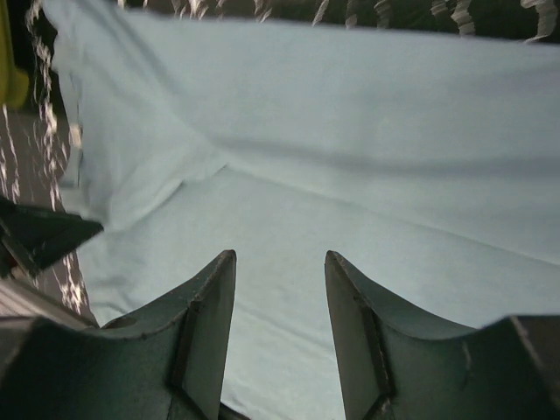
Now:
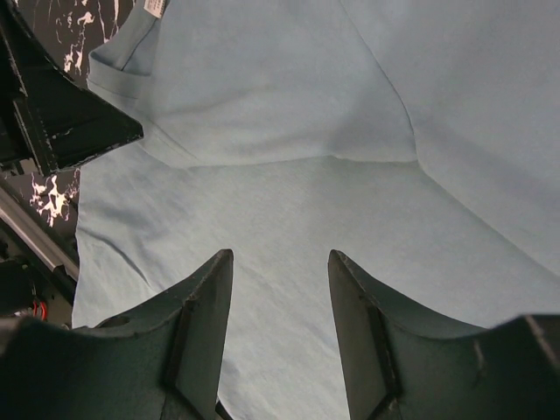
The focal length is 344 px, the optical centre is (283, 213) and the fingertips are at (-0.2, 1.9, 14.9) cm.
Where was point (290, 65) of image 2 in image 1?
[148, 140]
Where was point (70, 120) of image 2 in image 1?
[43, 237]
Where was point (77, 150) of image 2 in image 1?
[54, 253]
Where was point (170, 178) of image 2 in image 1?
[126, 241]
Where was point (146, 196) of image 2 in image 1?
[119, 261]
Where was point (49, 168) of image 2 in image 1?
[34, 273]
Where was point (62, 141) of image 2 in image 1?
[41, 253]
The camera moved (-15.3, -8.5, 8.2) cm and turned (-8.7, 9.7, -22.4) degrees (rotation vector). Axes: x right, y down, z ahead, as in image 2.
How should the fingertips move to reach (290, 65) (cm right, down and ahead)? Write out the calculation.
Match in image 1: (148, 140)
Lens distortion: small
Corrected for the turn = (148, 140) rotated by (8.7, -9.7, 22.4) degrees = (122, 10)
Disparity in x = 122 - 290 = -168 px
Pixels from centre = 122 - 283 = -161 px
Depth = (focal length * move right - pixels from centre * move ahead) / disparity = (344 * (-15.3) - (-161) * 8.2) / (-168) = (-5263.2 - (-1320.2)) / (-168) = -3943 / (-168) = 23.5 cm
Right of the camera = (x - centre x) * depth / focal length = (290 - 283) * 23.5 / 344 = 0.5 cm
Down from the camera = (y - centre y) * depth / focal length = (65 - 213) * 23.5 / 344 = -10.1 cm
Offset = (right, down, depth) - fingertips = (0.5, -10.1, 23.5) - (-0.2, 1.9, 14.9) = (0.7, -12.0, 8.6) cm
Would the fingertips close on that exact spot? no
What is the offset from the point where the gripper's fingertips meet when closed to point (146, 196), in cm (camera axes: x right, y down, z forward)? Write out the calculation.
Match in image 1: (119, 261)
Lens distortion: small
Corrected for the turn = (119, 261) rotated by (8.7, -9.7, 22.4) degrees = (44, 127)
Disparity in x = 44 - 146 = -102 px
Pixels from centre = 44 - 283 = -239 px
Depth = (focal length * move right - pixels from centre * move ahead) / disparity = (344 * (-15.3) - (-239) * 8.2) / (-102) = (-5263.2 - (-1959.8)) / (-102) = -3303.4 / (-102) = 32.4 cm
Right of the camera = (x - centre x) * depth / focal length = (146 - 283) * 32.4 / 344 = -12.9 cm
Down from the camera = (y - centre y) * depth / focal length = (196 - 213) * 32.4 / 344 = -1.6 cm
Offset = (right, down, depth) - fingertips = (-12.9, -1.6, 32.4) - (-0.2, 1.9, 14.9) = (-12.7, -3.5, 17.5) cm
Would the fingertips close on that exact spot? no
